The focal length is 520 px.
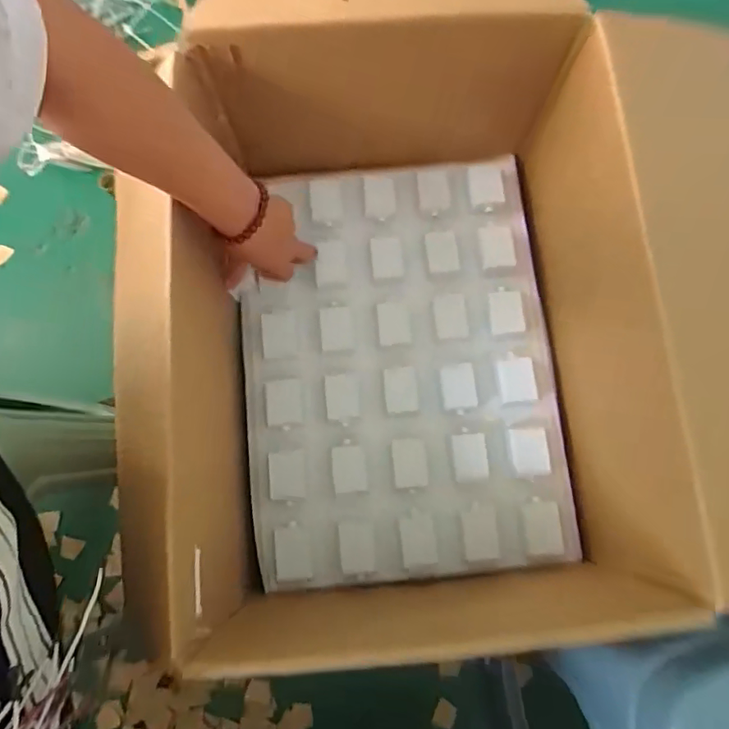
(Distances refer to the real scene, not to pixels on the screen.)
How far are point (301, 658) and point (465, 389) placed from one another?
321 mm

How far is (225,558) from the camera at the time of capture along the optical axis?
23.34 inches

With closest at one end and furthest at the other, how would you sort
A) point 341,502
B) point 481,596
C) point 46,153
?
point 481,596, point 341,502, point 46,153

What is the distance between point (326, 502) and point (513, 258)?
35.7 centimetres

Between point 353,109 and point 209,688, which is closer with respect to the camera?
point 353,109

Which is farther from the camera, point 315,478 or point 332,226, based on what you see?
point 332,226

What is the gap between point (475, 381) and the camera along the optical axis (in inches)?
24.10

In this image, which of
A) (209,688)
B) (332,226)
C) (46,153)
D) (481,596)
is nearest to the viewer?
(481,596)

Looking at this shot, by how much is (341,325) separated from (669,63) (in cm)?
43.9

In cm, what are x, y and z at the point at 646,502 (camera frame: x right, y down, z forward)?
(24.8, 12.1, 45.9)

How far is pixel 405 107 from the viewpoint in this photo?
0.59 metres

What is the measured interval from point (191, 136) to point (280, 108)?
252mm

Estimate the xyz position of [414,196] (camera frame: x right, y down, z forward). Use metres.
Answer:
(0.063, -0.209, 0.651)

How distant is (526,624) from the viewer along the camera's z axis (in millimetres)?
399

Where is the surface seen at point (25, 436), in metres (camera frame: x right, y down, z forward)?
(-0.339, 0.072, 0.523)

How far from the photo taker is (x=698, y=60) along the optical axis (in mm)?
521

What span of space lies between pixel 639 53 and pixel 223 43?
419 mm

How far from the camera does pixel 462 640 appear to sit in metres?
0.38

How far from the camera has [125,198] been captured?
49.6cm

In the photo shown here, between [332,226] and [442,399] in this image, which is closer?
[442,399]

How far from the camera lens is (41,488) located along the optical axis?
509mm

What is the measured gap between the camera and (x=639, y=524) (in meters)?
0.47

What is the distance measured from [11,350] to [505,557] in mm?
970
